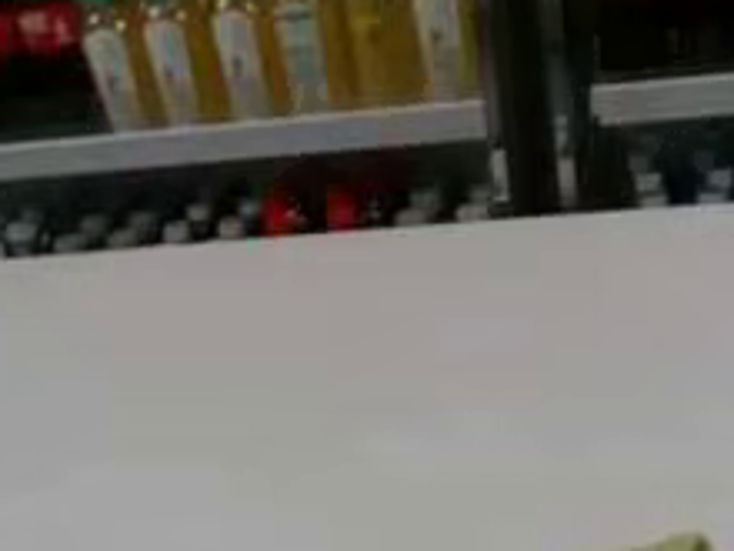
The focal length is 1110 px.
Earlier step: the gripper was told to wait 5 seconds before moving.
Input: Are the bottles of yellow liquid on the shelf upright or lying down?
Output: They are standing upright.
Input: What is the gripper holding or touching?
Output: Nothing that can be seen
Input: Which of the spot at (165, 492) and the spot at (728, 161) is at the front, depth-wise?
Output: The spot at (165, 492)
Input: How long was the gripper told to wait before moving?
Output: It was told to wait 5 seconds.
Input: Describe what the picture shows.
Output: A blurry view of a plain pale surface filling the lower part, with shelves of bottles, some holding yellow liquid, behind it.
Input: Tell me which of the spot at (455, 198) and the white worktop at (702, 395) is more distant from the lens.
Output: The spot at (455, 198)
